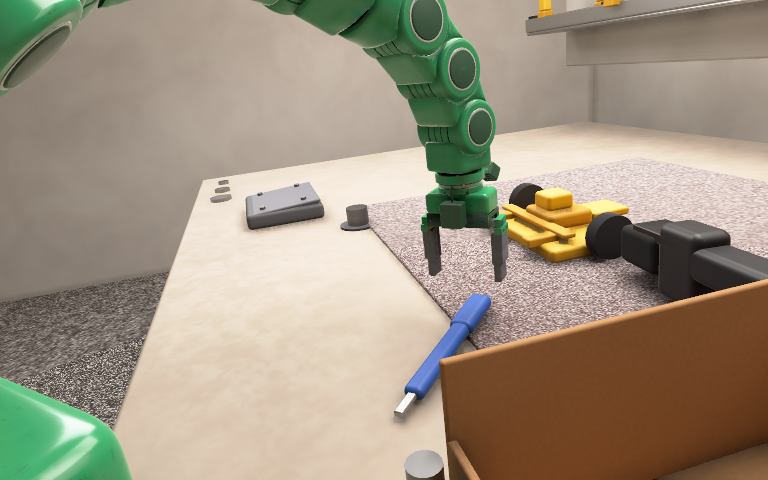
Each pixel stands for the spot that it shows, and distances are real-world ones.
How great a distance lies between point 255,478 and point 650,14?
1970 mm

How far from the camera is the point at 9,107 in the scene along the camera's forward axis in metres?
2.934

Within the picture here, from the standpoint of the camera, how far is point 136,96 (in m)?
3.080

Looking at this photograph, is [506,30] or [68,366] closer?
[68,366]

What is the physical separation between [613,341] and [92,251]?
3.464 meters

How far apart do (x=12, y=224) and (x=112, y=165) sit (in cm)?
67.1

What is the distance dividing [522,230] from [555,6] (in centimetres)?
303.9

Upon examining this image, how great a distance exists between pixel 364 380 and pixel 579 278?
44.6cm

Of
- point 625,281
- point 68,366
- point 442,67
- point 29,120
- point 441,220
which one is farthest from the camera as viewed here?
point 29,120

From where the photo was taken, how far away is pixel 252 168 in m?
3.365

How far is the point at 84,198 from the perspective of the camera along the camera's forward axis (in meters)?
3.164

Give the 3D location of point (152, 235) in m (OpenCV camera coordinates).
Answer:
(-1.466, -0.028, 3.325)

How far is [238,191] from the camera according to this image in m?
2.020

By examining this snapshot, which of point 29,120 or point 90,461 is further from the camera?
point 29,120

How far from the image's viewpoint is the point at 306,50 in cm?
324.6

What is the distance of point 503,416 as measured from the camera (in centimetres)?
42.4

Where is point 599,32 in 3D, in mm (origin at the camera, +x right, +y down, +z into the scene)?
(1012, -974, 2465)

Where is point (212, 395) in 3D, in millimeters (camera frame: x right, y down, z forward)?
(-236, 214, 723)

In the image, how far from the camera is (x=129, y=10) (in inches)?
116.11

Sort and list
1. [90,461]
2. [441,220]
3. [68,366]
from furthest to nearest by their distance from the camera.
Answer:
1. [68,366]
2. [441,220]
3. [90,461]

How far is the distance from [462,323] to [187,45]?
2908 mm

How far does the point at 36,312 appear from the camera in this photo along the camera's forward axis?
9.841 feet
